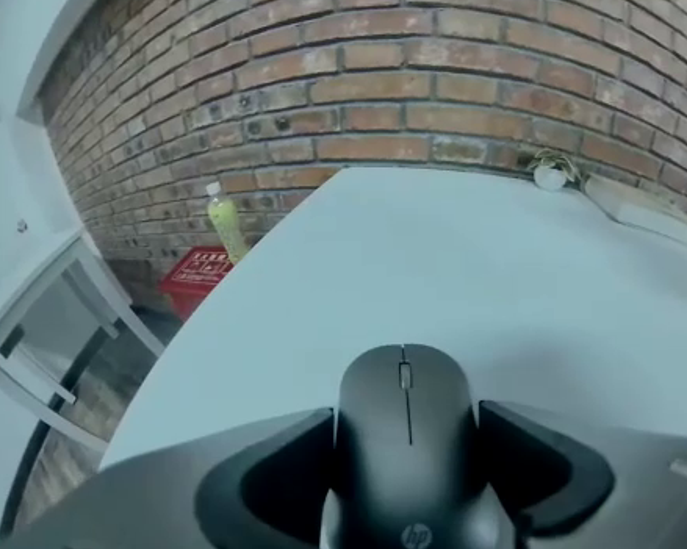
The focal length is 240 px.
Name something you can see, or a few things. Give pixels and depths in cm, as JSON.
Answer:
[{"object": "white table", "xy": [489, 272], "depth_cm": 17.9}, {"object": "black computer mouse", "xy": [410, 499], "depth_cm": 5.7}]

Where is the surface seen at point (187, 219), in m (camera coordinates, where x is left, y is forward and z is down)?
(0.515, 0.737, -0.182)

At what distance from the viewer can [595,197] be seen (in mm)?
279

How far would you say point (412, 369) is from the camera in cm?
9.7

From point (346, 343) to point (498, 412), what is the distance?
97mm

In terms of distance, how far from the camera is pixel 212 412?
0.122 m

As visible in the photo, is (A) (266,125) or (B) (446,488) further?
(A) (266,125)

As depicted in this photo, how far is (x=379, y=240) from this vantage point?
238mm

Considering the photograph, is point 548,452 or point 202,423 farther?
point 202,423

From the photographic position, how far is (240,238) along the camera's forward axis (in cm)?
58.3

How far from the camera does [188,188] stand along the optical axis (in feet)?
2.151

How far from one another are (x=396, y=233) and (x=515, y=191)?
0.264m

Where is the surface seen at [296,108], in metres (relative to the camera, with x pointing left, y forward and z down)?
(0.108, 0.449, -0.340)

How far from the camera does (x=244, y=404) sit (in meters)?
0.124

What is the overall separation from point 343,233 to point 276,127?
38.8cm

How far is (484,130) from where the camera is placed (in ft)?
1.177

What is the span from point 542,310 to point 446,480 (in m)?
0.148

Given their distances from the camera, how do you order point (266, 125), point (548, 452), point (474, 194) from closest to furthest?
point (548, 452) → point (474, 194) → point (266, 125)
